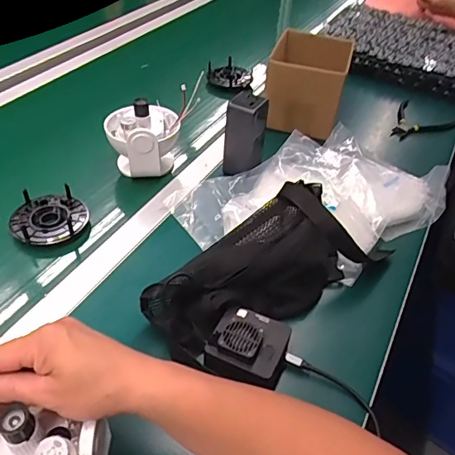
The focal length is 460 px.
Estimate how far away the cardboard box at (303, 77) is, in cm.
82.9
